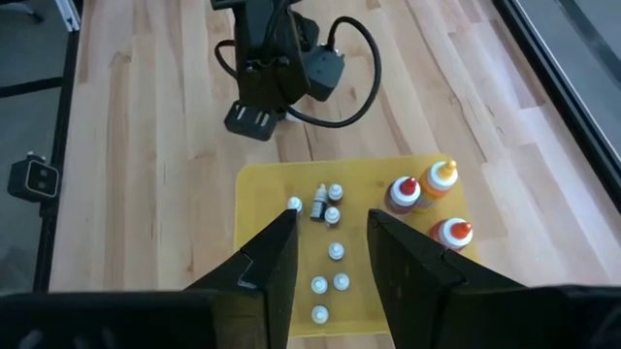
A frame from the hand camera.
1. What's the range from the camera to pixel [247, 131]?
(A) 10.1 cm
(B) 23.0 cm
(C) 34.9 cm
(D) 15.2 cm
(C)
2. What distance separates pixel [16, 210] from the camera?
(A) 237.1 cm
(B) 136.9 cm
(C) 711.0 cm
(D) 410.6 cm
(B)
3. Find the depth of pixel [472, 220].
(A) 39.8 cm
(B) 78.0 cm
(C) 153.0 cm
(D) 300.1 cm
(A)
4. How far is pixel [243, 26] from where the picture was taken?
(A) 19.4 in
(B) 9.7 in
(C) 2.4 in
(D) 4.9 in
(B)
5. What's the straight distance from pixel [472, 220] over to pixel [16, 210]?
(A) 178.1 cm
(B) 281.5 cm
(A)
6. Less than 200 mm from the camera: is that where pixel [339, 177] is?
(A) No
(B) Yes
(A)
